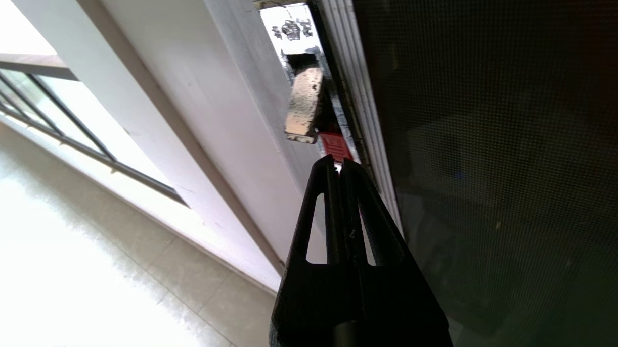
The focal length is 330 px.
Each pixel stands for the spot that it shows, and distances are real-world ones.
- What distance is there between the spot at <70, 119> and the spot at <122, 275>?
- 1.064 m
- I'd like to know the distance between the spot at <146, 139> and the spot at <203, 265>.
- 1.140 m
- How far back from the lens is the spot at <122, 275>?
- 2.181 m
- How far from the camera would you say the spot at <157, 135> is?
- 0.989 m
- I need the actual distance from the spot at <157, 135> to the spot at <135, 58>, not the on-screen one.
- 0.277 m
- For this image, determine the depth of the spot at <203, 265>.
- 2.002 m
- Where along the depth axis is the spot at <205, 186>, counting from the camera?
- 1.050 m
